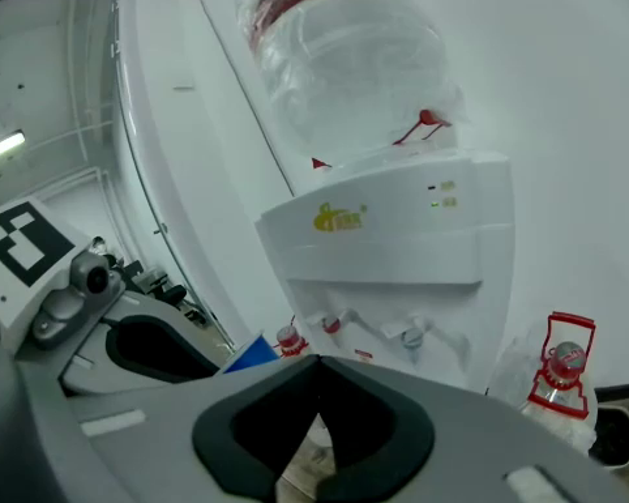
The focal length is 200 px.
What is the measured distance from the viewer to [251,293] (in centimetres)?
73.9

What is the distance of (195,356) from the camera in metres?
0.114

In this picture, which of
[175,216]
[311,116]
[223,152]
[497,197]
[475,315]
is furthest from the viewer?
[223,152]

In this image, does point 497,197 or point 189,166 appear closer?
point 497,197

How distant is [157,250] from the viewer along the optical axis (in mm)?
2184

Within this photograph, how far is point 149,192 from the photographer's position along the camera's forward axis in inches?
21.01

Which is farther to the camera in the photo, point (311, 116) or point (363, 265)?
point (311, 116)

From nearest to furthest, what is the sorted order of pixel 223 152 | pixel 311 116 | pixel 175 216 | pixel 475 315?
pixel 475 315, pixel 311 116, pixel 175 216, pixel 223 152

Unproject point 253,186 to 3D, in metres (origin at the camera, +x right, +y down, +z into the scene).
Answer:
(-0.203, -0.220, 0.634)

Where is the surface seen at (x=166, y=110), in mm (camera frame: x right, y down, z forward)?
(-526, -505, 526)

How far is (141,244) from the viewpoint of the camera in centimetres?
279.3

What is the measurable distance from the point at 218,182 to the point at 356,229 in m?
0.659

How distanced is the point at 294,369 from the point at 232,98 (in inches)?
29.38

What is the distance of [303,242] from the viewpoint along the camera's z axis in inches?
9.17

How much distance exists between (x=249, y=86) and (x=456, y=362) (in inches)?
31.03

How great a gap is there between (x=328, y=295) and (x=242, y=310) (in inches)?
21.38

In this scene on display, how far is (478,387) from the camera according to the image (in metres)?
0.174

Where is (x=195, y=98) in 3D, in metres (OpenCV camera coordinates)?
(-0.455, -0.584, 0.585)

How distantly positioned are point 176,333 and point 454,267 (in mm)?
223

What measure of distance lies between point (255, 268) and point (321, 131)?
608mm

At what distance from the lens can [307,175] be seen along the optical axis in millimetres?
504

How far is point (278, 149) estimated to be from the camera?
0.519 meters
